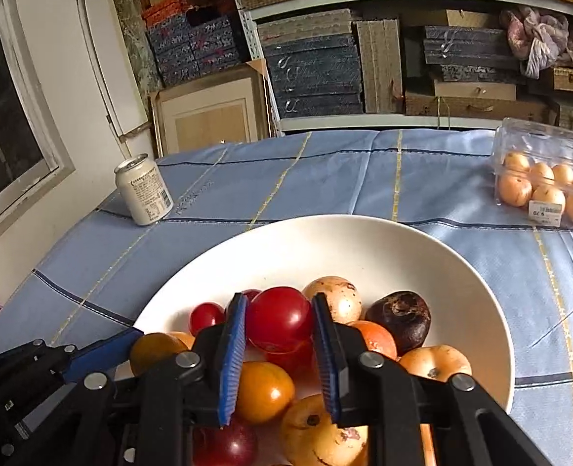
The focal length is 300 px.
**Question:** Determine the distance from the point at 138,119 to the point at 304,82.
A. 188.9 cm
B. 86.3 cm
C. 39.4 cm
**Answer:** B. 86.3 cm

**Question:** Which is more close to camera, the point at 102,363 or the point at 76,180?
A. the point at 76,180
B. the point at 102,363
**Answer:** B. the point at 102,363

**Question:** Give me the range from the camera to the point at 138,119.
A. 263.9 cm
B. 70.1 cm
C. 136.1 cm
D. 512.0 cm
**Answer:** C. 136.1 cm

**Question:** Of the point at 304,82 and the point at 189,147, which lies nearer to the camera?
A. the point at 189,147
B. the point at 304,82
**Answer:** B. the point at 304,82

